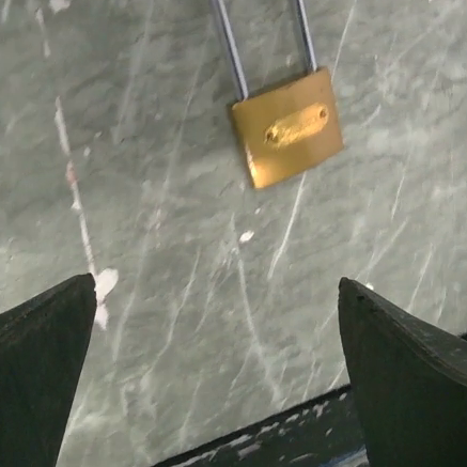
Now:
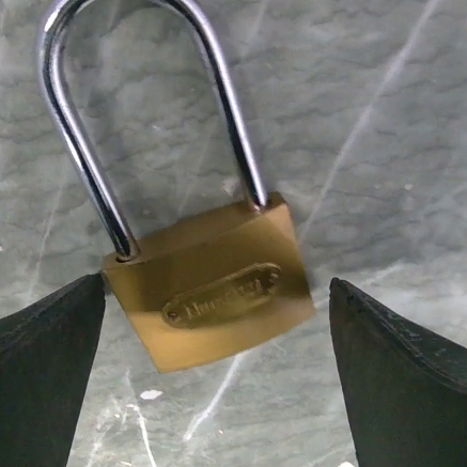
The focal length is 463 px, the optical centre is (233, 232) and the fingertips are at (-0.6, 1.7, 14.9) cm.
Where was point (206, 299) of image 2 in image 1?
[289, 125]
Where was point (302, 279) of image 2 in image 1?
[336, 120]
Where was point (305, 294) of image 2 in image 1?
[338, 131]
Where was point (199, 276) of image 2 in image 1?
[284, 110]
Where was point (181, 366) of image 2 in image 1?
[270, 183]
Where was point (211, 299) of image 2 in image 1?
[291, 126]
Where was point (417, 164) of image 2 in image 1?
[378, 41]
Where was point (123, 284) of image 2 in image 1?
[243, 115]
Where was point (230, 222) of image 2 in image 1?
[299, 76]
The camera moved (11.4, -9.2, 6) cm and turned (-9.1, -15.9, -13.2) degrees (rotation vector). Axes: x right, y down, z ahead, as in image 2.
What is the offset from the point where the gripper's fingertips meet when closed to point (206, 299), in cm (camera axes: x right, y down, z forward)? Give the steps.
Match in image 1: (289, 125)
Lens distortion: small
With the camera's turn undone = (289, 125) rotated by (9.1, 15.9, 13.2) degrees = (470, 65)
Disparity in x = 470 − 206 = 264 px
Pixels from centre = 470 − 233 = 237 px
Depth = (focal length × move right − pixels from centre × move ahead) / disparity = (463 × 11.4 − 237 × 6) / 264 = (5278.2 − 1422) / 264 = 3856.2 / 264 = 14.6 cm
Right of the camera = (x − centre x) × depth / focal length = (206 − 233) × 14.6 / 463 = -0.9 cm
Down from the camera = (y − centre y) × depth / focal length = (299 − 232) × 14.6 / 463 = 2.1 cm
Offset = (right, down, depth) − fingertips = (-0.9, 2.1, 14.6) − (-0.6, 1.7, 14.9) = (-0.3, 0.4, -0.3) cm
Between the fingers? yes
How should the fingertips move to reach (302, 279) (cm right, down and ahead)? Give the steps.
Match in image 1: (336, 120)
Lens distortion: small
With the camera's turn undone = (336, 120) rotated by (9.1, 15.9, 13.2) degrees = (531, 68)
Disparity in x = 531 − 302 = 229 px
Pixels from centre = 531 − 233 = 298 px
Depth = (focal length × move right − pixels from centre × move ahead) / disparity = (463 × 11.4 − 298 × 6) / 229 = (5278.2 − 1788) / 229 = 3490.2 / 229 = 15.2 cm
Right of the camera = (x − centre x) × depth / focal length = (302 − 233) × 15.2 / 463 = 2.3 cm
Down from the camera = (y − centre y) × depth / focal length = (279 − 232) × 15.2 / 463 = 1.5 cm
Offset = (right, down, depth) − fingertips = (2.3, 1.5, 15.2) − (-0.6, 1.7, 14.9) = (2.9, -0.2, 0.3) cm
Between the fingers? maybe
